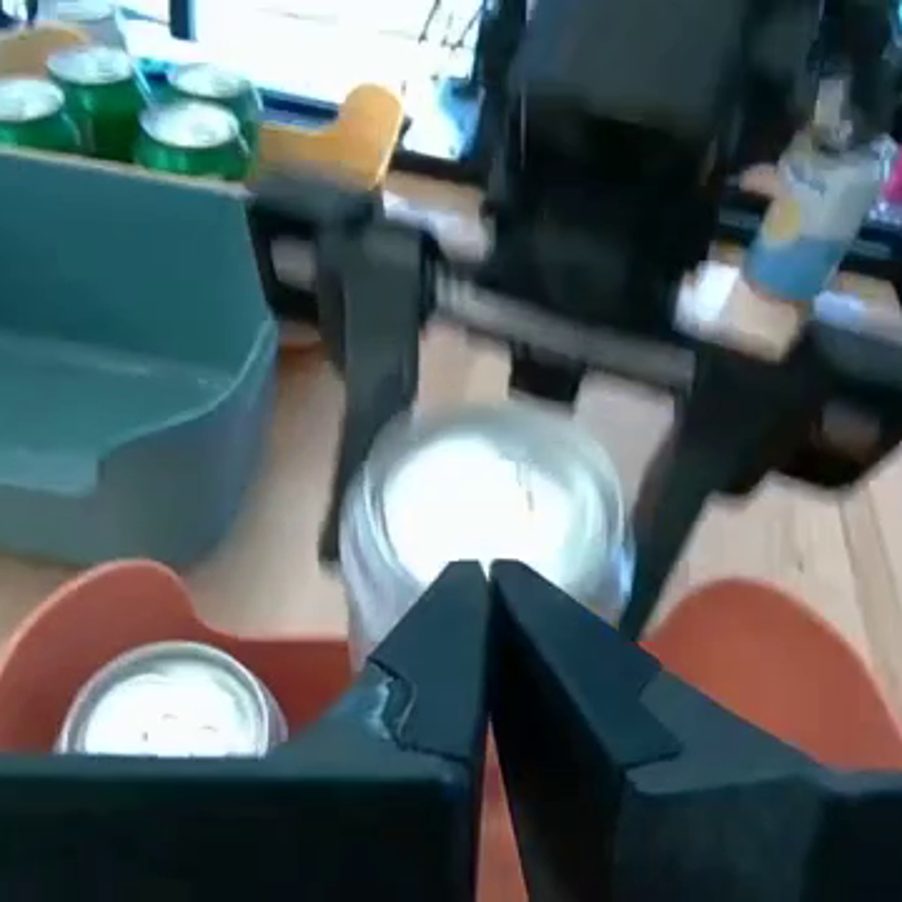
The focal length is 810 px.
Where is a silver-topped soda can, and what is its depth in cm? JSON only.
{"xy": [174, 702], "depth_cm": 22.7}
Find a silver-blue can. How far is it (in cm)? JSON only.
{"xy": [833, 179], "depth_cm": 58.2}
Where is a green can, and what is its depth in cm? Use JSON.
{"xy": [13, 108], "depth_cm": 45.5}
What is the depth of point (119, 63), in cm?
51.3
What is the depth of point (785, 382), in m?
0.185
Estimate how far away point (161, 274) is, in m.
0.456
